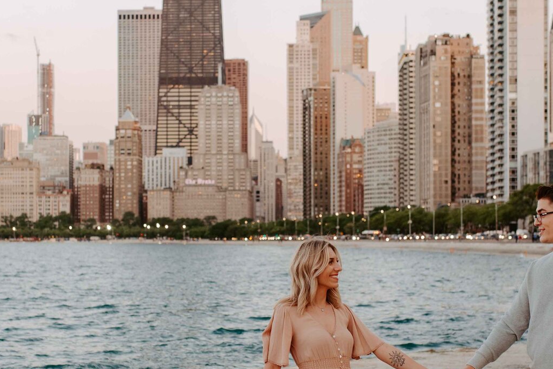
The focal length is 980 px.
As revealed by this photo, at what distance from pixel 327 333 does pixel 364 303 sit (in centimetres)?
4523

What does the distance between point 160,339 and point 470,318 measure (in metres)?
13.4

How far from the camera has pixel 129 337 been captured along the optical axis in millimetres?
33697

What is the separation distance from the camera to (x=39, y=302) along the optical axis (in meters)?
54.5

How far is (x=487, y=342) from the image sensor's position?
5.85 m

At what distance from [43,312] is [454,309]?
1936 centimetres

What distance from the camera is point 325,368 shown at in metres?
5.21

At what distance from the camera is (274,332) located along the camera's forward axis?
17.2ft

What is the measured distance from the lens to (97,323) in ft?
131

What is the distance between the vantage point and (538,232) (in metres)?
5.12

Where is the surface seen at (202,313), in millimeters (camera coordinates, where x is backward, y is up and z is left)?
(-45083, -6003, 3427)

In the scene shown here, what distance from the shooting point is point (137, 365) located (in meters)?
25.2

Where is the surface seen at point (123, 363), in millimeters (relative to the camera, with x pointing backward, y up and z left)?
(-25716, -4766, 4047)

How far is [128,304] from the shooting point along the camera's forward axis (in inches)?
2091

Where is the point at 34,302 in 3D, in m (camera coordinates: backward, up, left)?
(-54.11, -6.60, 13.49)
